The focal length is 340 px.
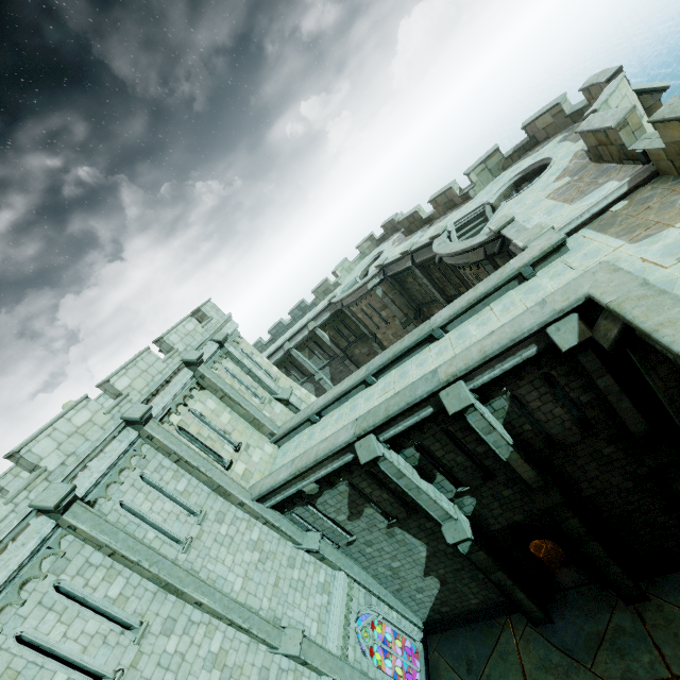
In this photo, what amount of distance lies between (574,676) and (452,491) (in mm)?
6850

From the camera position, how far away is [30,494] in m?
8.55

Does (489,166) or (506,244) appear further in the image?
(489,166)

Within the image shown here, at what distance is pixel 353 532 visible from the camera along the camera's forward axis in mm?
13430

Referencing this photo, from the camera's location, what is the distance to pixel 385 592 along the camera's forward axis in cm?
1455

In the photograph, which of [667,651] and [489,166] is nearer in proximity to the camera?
[667,651]

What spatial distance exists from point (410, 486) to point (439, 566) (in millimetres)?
5012

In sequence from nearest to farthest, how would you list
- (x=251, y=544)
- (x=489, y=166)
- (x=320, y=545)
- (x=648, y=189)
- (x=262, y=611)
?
1. (x=648, y=189)
2. (x=262, y=611)
3. (x=251, y=544)
4. (x=320, y=545)
5. (x=489, y=166)

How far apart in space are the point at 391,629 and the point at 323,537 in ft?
16.7

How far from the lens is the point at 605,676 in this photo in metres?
10.5

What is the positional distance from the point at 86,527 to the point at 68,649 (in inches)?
96.4

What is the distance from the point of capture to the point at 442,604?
1435 centimetres

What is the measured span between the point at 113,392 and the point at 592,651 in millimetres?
18214

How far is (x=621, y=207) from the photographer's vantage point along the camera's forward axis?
10047 mm

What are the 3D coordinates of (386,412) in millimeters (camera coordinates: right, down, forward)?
(1376, 2167, 10125)

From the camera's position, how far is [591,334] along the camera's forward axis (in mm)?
7613

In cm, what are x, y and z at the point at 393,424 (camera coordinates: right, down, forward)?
(163, 257, 1033)

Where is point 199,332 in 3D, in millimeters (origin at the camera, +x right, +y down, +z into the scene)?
(-6748, -382, 16297)

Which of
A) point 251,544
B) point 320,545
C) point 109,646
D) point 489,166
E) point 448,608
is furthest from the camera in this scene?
point 489,166

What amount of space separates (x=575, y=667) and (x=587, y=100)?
23096 mm

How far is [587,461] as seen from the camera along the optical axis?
10250 mm

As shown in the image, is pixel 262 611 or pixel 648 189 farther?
pixel 262 611

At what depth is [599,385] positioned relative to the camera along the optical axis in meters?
8.55
